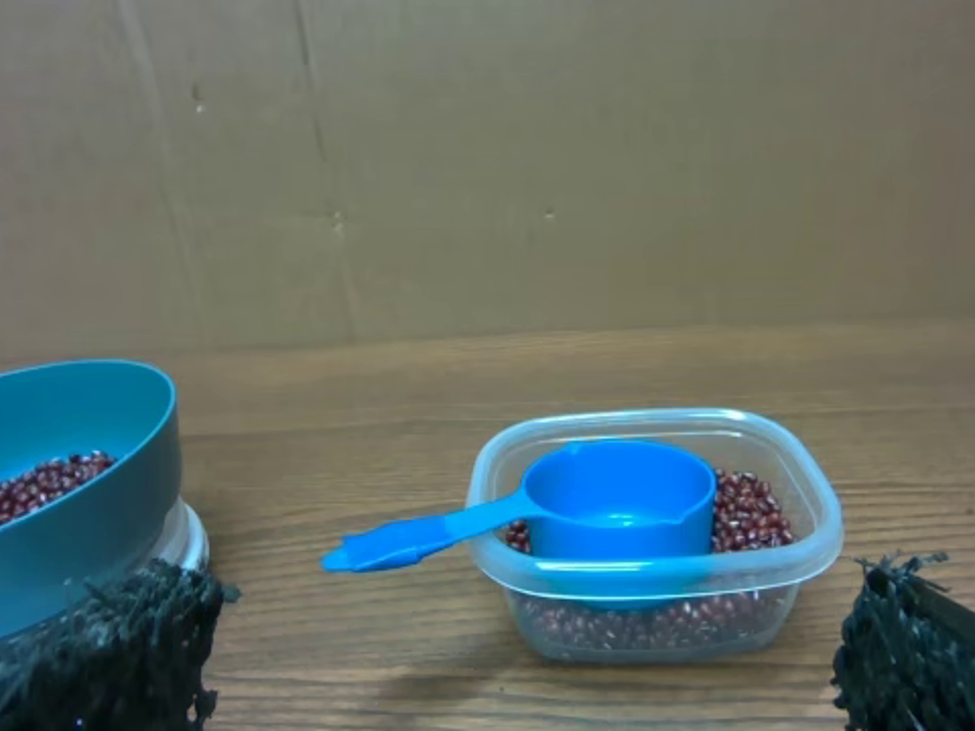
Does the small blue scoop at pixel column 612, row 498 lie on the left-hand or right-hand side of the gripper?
Right, I think.

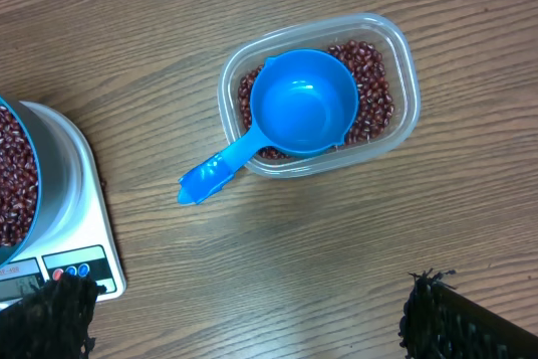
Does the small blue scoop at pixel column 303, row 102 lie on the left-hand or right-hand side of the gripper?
Right, I think.

